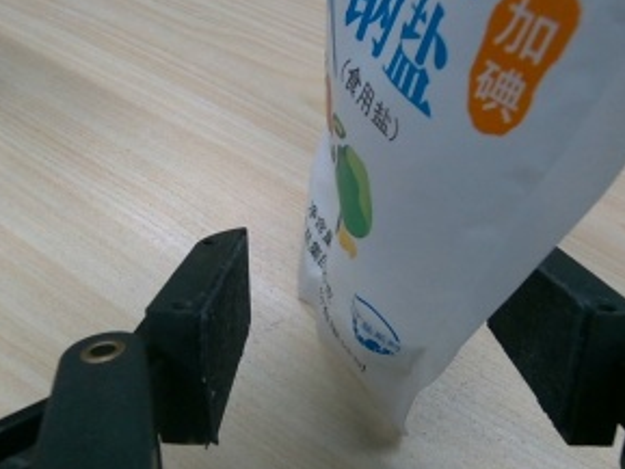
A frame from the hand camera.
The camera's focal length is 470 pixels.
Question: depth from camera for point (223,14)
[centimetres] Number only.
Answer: 27.8

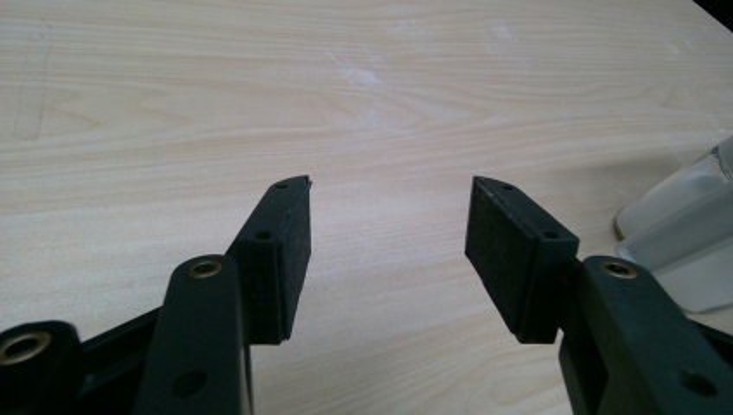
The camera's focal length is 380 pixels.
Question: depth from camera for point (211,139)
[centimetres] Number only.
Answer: 19.4

